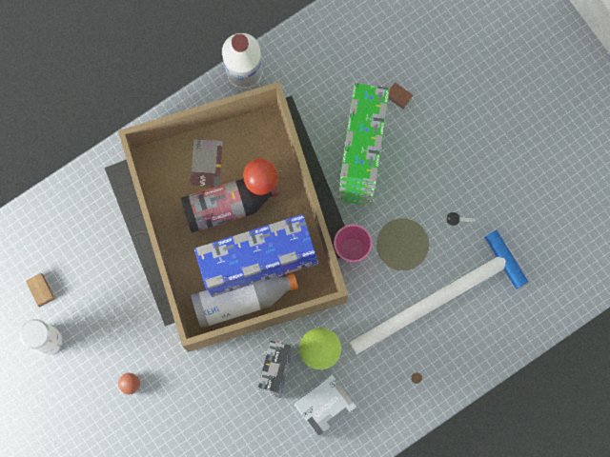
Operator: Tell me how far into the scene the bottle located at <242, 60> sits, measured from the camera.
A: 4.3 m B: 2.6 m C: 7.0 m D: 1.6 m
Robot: B
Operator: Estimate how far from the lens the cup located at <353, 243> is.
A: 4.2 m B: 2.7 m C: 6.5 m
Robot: B
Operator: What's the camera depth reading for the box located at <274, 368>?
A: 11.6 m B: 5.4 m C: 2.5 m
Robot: C
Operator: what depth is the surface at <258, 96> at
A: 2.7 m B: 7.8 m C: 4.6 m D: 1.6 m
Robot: A
